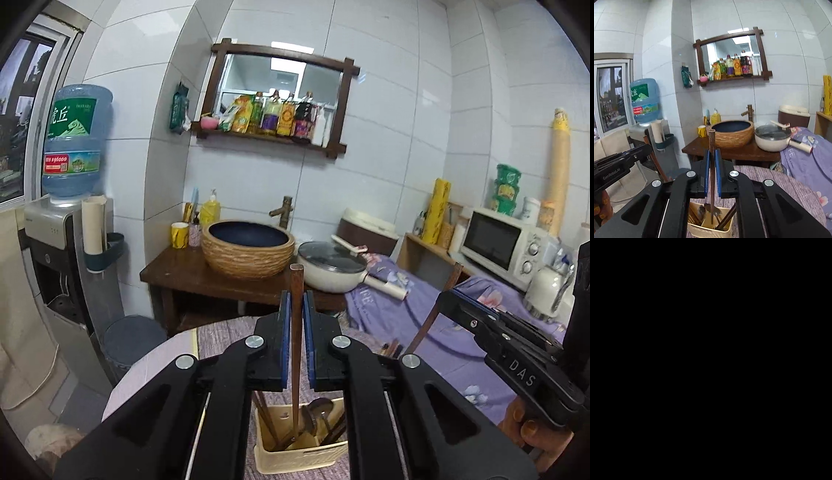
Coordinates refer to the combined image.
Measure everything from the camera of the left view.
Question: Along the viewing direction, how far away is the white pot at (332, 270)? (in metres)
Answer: 0.777 metres

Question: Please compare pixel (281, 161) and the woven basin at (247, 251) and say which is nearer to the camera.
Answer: the woven basin at (247, 251)

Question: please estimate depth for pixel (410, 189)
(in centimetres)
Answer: 118.6 centimetres

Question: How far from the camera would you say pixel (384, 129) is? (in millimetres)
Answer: 1066 millimetres

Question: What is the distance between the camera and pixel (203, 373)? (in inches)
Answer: 2.6 inches

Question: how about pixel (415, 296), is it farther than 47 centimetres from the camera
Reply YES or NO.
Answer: YES

